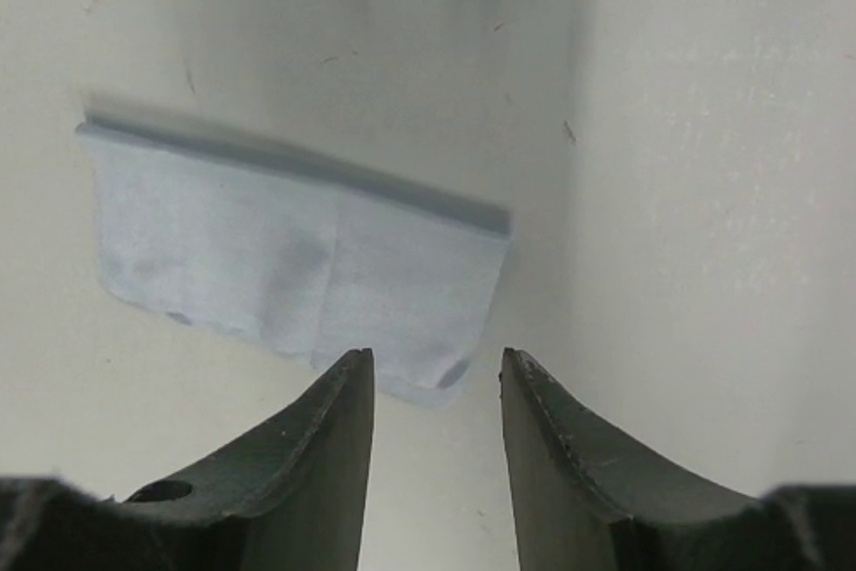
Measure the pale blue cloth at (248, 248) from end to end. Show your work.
True size ≈ 13.7 cm
Edge pixels: (98, 207), (486, 314)
Size in the image = √((486 − 98)² + (314 − 207)²) = 402 px
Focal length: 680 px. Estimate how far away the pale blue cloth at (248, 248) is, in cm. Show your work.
Depth = focal length × true size ÷ size in the image = 680 × 13.7 ÷ 402 = 23.2 cm
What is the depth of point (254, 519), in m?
0.062
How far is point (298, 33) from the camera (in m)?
0.190
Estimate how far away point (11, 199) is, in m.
0.239
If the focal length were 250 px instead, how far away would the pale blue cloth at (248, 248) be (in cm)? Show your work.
Depth = focal length × true size ÷ size in the image = 250 × 13.7 ÷ 402 = 8.5 cm
